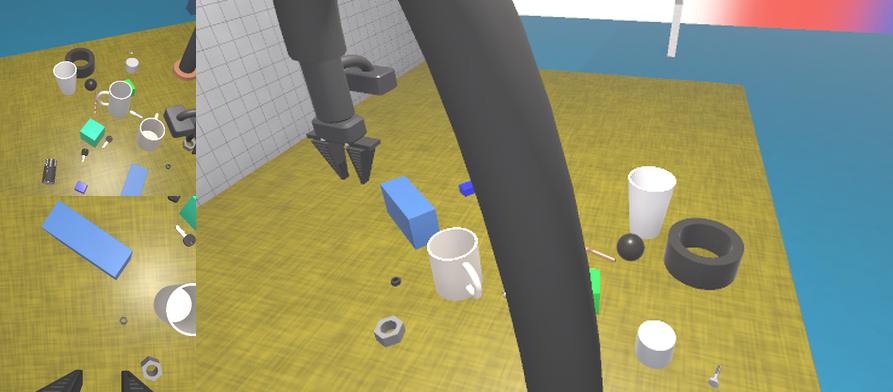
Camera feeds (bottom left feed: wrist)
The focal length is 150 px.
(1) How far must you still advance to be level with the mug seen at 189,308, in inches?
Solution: 6.8 inches
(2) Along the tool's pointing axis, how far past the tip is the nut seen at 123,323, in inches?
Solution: 6.8 inches
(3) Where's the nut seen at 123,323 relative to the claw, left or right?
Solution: right
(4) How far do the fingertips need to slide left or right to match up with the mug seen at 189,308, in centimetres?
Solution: right by 13.5 centimetres
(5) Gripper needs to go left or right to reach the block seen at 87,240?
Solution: left
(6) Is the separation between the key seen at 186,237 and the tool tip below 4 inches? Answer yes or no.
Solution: no
